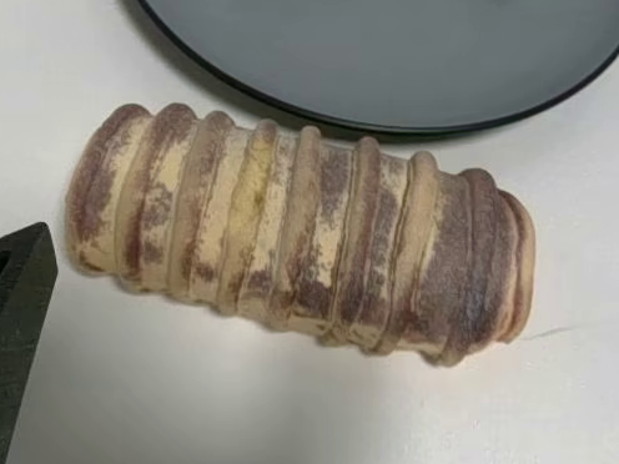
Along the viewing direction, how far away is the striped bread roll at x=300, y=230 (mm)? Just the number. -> 250
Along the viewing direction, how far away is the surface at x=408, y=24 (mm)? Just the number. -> 337
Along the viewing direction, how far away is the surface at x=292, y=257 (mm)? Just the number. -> 249
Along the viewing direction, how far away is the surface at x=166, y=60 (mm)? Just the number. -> 325
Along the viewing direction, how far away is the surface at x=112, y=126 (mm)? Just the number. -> 263
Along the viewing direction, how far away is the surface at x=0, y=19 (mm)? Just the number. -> 324
